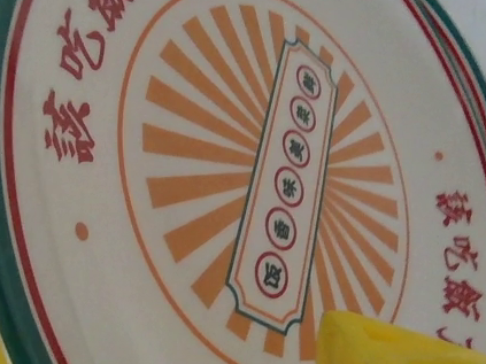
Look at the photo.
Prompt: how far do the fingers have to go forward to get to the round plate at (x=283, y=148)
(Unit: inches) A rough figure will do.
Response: 3 inches

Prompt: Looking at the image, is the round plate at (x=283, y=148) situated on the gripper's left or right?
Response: right

